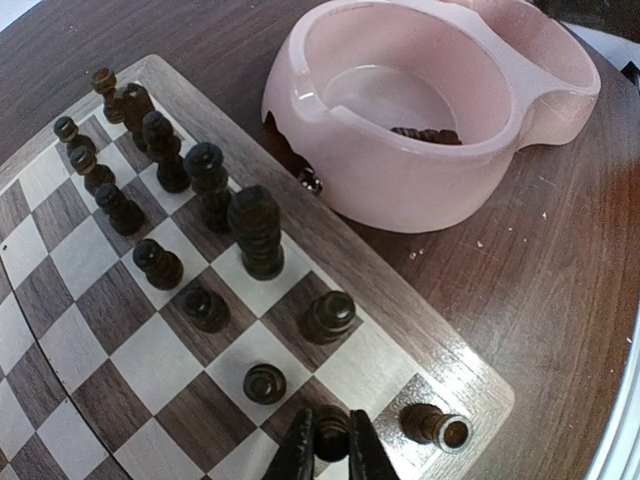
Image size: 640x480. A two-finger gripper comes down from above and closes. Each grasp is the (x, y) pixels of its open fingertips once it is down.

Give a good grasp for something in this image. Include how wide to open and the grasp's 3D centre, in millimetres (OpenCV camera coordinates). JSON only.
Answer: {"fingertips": [[288, 295], [358, 355]], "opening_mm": 34, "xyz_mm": [-2, 28, 122]}

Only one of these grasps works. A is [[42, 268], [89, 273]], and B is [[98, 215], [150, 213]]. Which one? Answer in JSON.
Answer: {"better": "B", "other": "misses"}

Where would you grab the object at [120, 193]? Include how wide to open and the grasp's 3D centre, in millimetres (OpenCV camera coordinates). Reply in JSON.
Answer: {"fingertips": [[87, 214], [165, 215]], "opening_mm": 41, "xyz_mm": [-90, -16, 129]}

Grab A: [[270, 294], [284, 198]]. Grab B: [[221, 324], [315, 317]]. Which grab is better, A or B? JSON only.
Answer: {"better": "A", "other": "misses"}

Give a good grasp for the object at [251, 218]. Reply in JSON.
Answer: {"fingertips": [[185, 253], [335, 232]]}

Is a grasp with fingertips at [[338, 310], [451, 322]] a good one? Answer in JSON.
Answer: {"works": false, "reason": "misses"}

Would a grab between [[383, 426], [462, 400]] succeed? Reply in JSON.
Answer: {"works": true}

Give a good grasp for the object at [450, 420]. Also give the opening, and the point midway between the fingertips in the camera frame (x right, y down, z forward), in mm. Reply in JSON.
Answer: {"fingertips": [[368, 427], [478, 421]], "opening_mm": 48, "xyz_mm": [38, 69, 116]}

